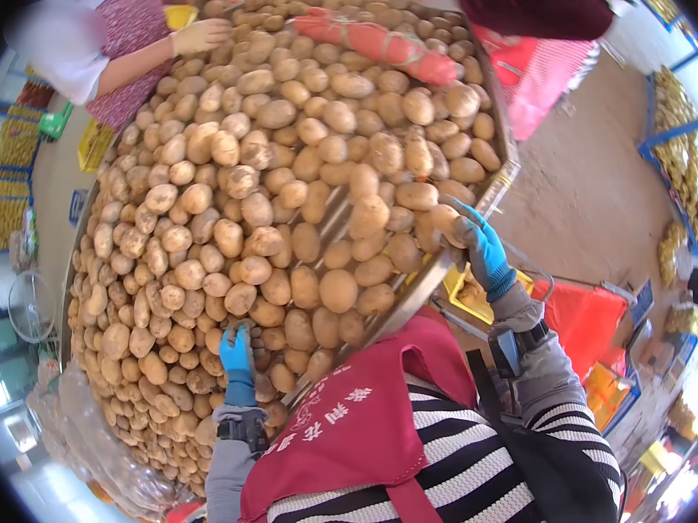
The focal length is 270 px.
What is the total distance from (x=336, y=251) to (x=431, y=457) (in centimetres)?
37.7

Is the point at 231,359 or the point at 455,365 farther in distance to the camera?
the point at 231,359

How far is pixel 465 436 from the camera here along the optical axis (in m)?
0.184

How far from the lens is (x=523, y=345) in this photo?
0.297 meters

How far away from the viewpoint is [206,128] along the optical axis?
419 millimetres

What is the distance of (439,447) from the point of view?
176 millimetres

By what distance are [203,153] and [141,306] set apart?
1.090ft

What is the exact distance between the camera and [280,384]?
1.640ft

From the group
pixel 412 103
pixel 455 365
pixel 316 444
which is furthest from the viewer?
pixel 412 103

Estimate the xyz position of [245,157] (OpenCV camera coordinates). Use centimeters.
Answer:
(-19.2, -19.1, 44.3)

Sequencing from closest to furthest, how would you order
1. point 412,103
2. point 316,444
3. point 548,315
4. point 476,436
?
point 476,436 < point 316,444 < point 412,103 < point 548,315

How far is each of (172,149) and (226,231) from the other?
8.24 inches

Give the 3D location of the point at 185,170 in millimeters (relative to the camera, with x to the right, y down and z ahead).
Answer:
(-309, -169, 415)

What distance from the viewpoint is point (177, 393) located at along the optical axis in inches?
18.15

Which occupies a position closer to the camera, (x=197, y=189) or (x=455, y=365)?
(x=455, y=365)

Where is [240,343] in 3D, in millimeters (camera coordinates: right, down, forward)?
(-195, 146, 436)

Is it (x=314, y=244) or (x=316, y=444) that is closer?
(x=316, y=444)

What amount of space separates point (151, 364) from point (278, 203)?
17.44 inches

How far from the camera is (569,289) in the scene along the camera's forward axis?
626 millimetres

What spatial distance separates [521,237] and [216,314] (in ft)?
4.497

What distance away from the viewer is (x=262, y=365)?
1.662 feet

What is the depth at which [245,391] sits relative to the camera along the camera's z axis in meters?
0.407

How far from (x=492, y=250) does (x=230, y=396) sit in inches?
18.80
